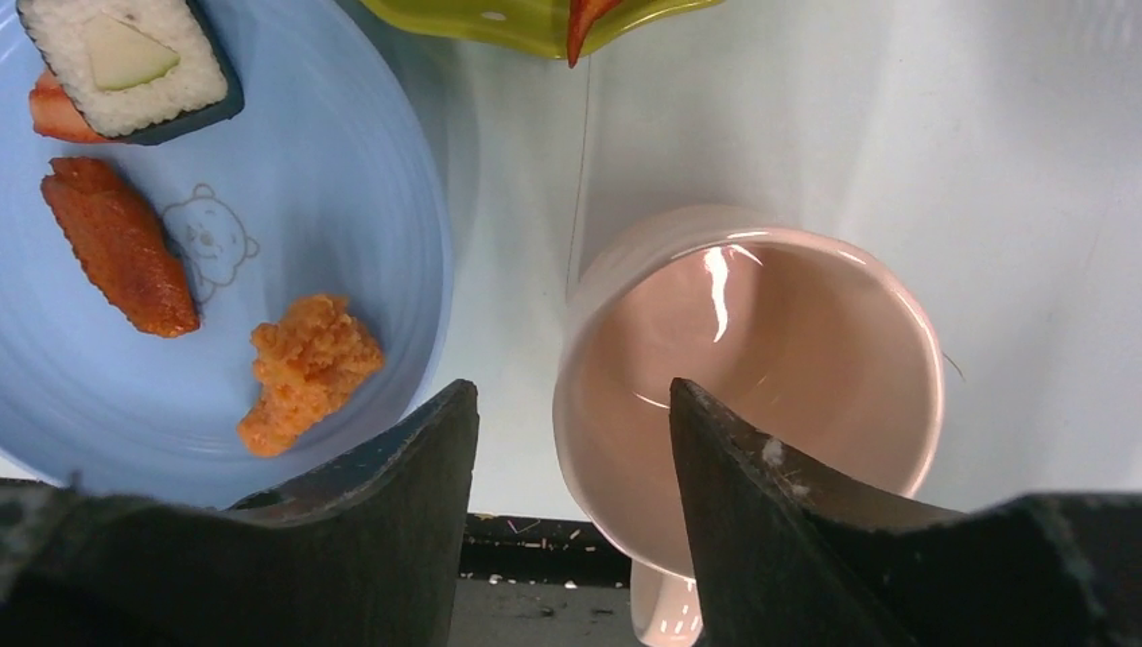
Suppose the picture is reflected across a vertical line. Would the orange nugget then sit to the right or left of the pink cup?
Right

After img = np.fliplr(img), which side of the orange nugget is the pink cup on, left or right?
Left

